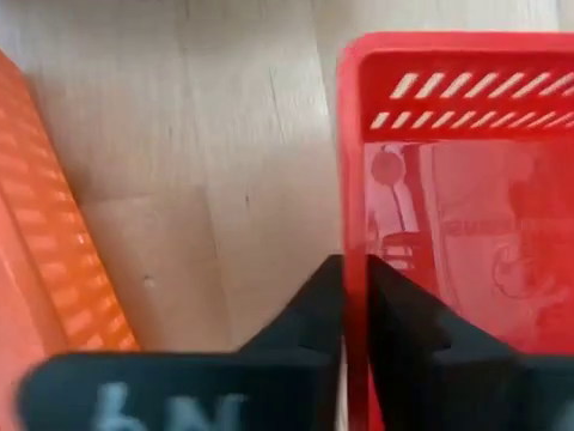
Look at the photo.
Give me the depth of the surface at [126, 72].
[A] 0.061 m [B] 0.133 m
B
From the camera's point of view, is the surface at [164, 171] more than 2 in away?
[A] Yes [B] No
A
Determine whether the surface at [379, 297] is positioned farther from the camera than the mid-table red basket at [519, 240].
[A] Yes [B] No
B
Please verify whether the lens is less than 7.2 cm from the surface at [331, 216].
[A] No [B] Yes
A
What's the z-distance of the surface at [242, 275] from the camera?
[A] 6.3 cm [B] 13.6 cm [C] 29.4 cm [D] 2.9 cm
B
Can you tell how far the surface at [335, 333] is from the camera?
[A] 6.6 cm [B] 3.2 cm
A
